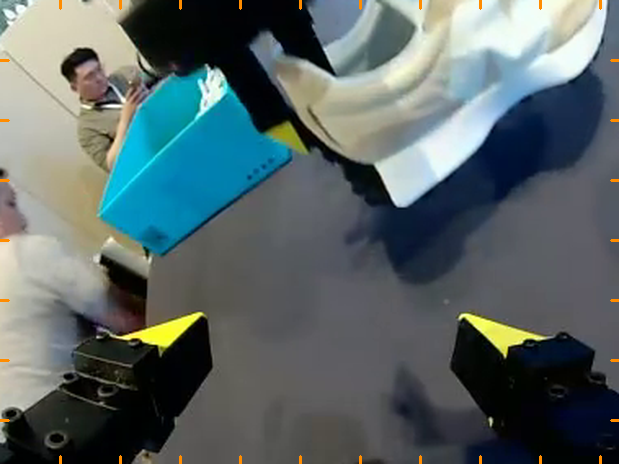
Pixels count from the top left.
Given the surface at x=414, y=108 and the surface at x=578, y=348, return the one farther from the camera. the surface at x=414, y=108
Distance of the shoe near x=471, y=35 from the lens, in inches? ~5.8 inches
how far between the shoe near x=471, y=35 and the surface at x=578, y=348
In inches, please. ~6.4 inches
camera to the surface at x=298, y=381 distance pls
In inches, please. ~12.4 inches
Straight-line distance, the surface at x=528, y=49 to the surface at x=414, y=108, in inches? ~3.3 inches
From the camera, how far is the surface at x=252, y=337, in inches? ~14.7 inches
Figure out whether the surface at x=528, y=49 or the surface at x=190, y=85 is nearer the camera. the surface at x=528, y=49
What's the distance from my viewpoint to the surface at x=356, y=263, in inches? ~13.5 inches
